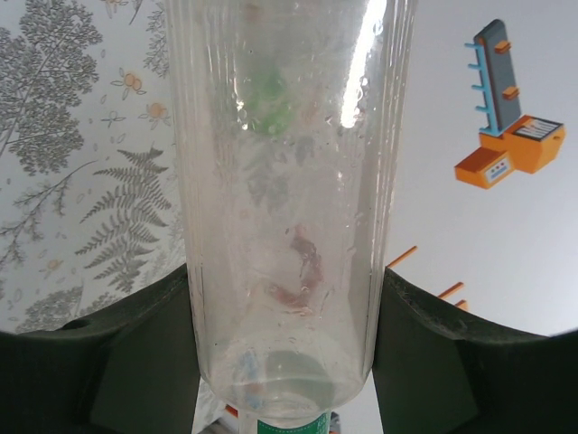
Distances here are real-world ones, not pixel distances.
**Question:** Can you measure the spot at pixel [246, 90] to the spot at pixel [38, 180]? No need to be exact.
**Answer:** About 25 cm apart.

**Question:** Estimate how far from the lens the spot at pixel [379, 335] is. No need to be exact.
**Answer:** Close to 11 cm.

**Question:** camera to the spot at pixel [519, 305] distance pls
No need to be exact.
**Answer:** That's 59 cm.

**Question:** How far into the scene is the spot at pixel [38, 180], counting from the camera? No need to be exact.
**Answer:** It's about 26 cm away.

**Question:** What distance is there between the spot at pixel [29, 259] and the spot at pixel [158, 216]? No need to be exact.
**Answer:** Estimated: 12 cm.

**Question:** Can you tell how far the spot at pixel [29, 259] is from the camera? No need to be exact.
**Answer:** That's 27 cm.

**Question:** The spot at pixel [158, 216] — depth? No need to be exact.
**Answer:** About 37 cm from the camera.

